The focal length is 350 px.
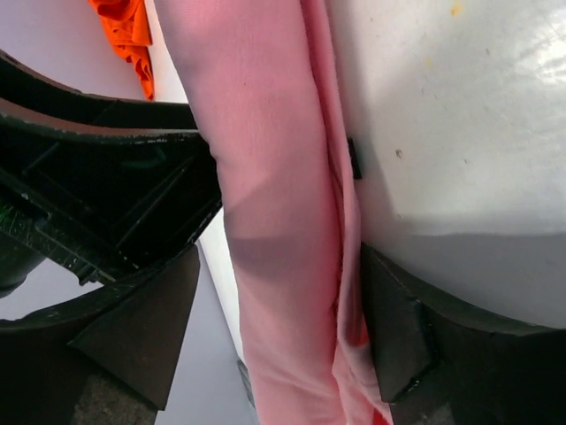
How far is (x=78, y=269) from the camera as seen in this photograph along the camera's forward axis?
13.6cm

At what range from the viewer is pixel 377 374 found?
0.121 m

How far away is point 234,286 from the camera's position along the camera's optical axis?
439 millimetres

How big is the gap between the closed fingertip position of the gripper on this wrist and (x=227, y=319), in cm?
47.1

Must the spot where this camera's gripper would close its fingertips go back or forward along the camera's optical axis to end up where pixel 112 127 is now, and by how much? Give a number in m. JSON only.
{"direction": "forward", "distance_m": 0.041}

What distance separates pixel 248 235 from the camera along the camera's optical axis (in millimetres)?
135

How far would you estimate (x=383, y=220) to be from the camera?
13.5 centimetres

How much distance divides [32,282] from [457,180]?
577mm

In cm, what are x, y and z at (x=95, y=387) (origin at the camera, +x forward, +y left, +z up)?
(7.4, 4.2, -3.8)

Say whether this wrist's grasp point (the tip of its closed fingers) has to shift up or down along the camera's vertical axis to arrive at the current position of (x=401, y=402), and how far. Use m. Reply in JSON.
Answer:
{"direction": "down", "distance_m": 0.034}

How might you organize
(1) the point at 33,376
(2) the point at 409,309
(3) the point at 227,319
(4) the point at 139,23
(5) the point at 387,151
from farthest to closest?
1. (3) the point at 227,319
2. (4) the point at 139,23
3. (5) the point at 387,151
4. (2) the point at 409,309
5. (1) the point at 33,376

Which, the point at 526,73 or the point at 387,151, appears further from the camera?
the point at 387,151

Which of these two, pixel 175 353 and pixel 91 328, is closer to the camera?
pixel 91 328

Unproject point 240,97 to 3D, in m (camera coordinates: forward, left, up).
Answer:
(0.118, 0.017, 0.038)

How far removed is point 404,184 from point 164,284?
8.6cm

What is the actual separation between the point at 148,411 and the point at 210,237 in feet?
1.317

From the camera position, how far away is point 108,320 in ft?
0.255

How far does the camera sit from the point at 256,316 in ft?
0.490

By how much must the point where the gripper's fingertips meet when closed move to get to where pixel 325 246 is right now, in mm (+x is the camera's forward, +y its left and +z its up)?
(-16, -19, 5)

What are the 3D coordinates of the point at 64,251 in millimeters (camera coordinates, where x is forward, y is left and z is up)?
(131, 86, -15)

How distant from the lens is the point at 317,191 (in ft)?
0.419

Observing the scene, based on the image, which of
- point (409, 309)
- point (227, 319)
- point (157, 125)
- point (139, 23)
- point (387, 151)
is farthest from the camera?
point (227, 319)

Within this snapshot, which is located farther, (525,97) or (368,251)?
(368,251)

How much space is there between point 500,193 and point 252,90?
0.264 feet

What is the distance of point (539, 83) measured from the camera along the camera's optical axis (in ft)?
0.240

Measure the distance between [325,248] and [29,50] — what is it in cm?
58.5

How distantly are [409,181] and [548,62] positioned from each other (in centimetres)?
5.2
